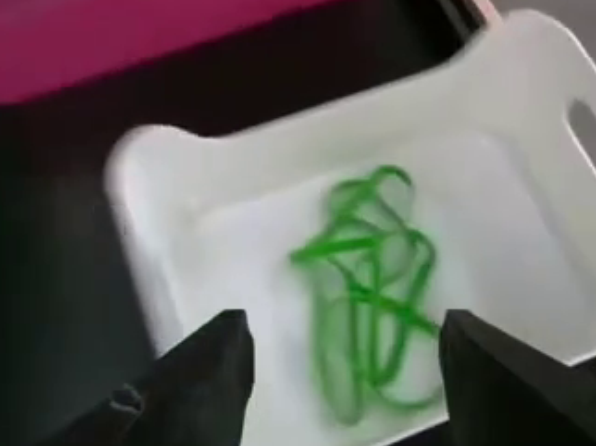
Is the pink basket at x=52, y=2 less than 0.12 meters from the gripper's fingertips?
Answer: no
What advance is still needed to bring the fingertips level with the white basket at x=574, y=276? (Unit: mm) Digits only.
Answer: 154
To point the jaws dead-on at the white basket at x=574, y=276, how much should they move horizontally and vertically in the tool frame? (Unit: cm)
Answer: right: 11.4; down: 5.7
